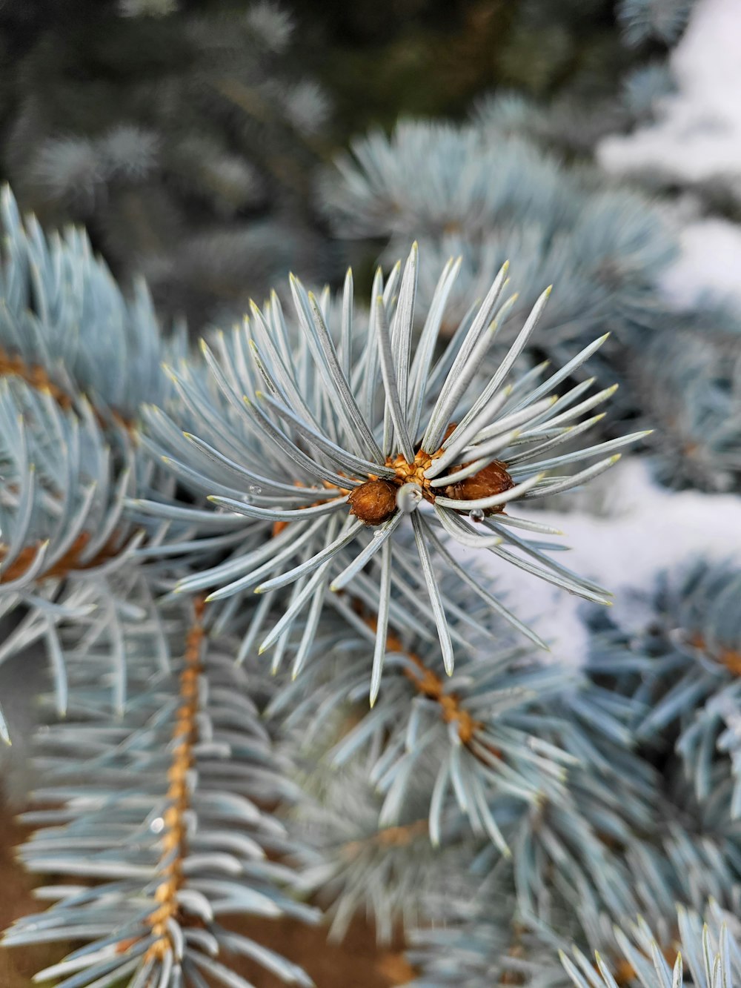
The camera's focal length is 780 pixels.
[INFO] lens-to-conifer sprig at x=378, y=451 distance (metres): 0.08
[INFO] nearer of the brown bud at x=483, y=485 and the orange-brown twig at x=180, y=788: brown bud
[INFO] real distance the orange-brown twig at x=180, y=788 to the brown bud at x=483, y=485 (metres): 0.06
